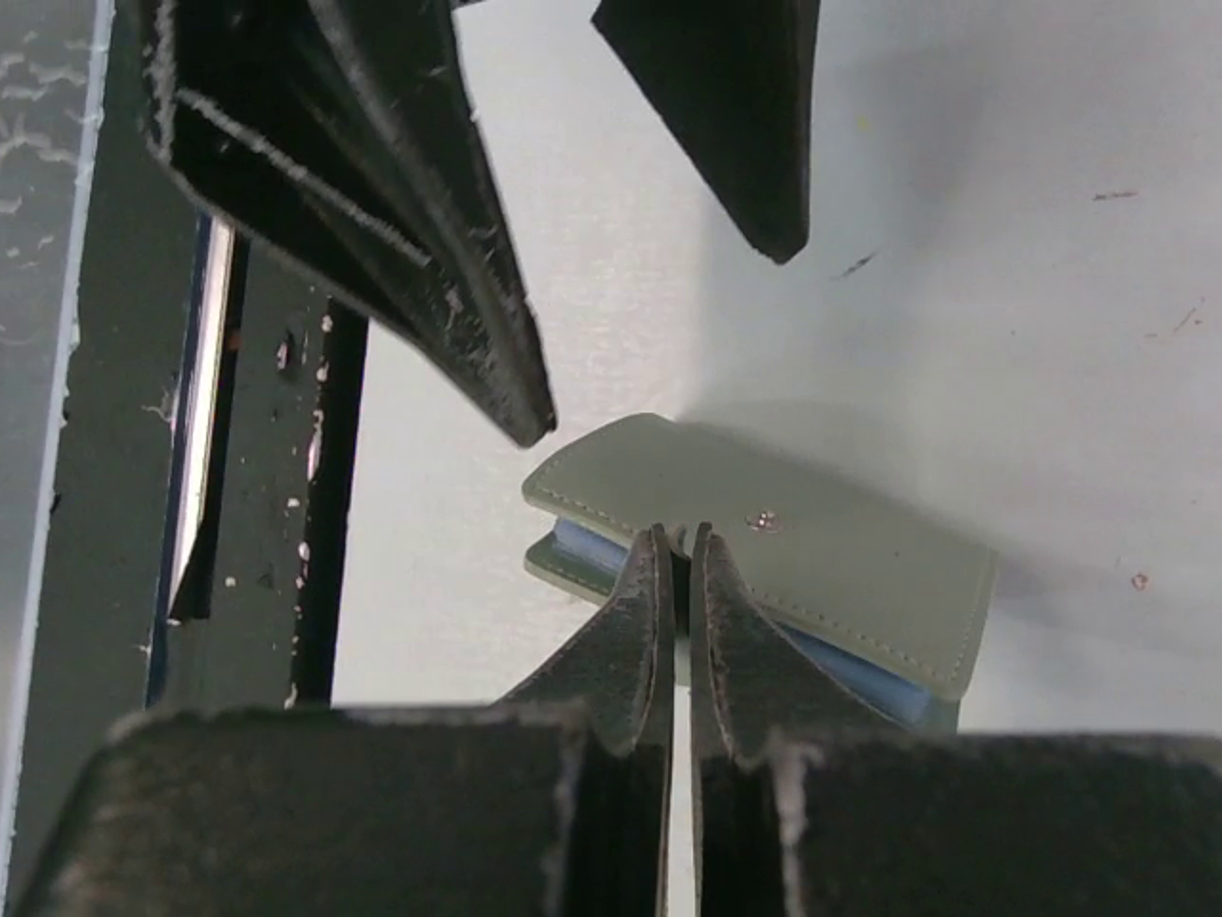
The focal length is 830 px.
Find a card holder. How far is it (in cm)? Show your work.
Location: (873, 583)
Endpoints: (530, 475), (983, 622)
Span in pixels = sqrt((983 - 530)^2 + (622 - 475)^2) = 476 px
Actual span: about 10.3 cm
Depth = focal length * actual span / span in pixels = 830 * 10.3 / 476 = 18.0 cm
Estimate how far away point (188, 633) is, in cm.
29.7
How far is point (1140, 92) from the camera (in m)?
0.23
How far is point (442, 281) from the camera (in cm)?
14.0
